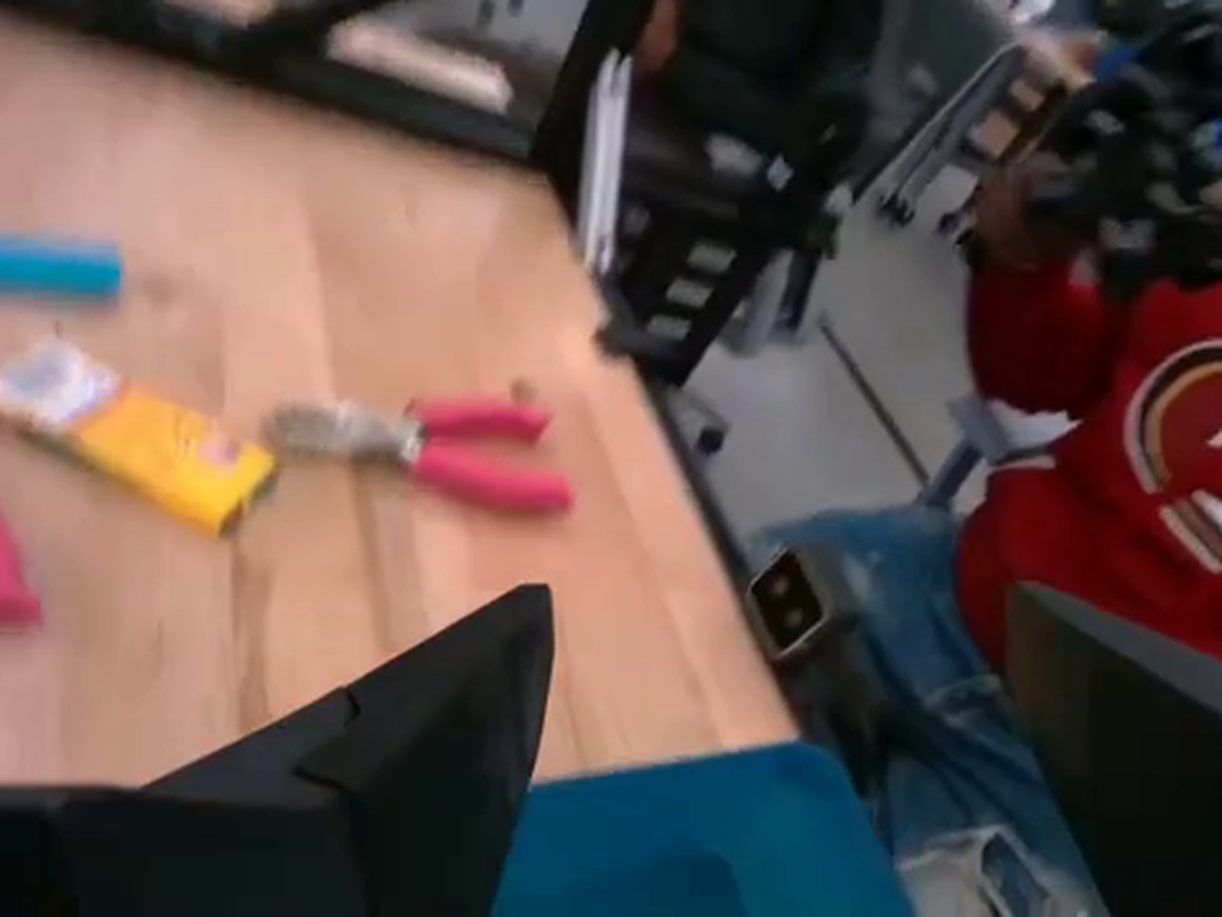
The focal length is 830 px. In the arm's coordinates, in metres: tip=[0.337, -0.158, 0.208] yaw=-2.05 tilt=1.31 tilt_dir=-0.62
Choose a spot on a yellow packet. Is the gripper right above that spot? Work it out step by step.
Yellow packet: pixel (138, 436)
Where the gripper would land: below the image
Offset right in the image ≈ -0.151 m
Offset up in the image ≈ 0.177 m
Image right, in the arm's axes = (cos(yaw), sin(yaw)) = (cos(-2.05), sin(-2.05)) = (-0.461, -0.887)
Image up, in the arm's axes = (-sin(yaw), cos(yaw)) = (0.887, -0.461)
Move = offset right · image right + offset up · image up = -0.151 · (-0.461, -0.887) + 0.177 · (0.887, -0.461) = (0.227, 0.052) m
New position = tip + move = (0.337, -0.158) + (0.227, 0.052) = (0.564, -0.106) m
Length of the move = √(0.227² + 0.052²) = 0.233 m
Lined up (within 0.02 m)? 0.233 ≥ 0.02, so no
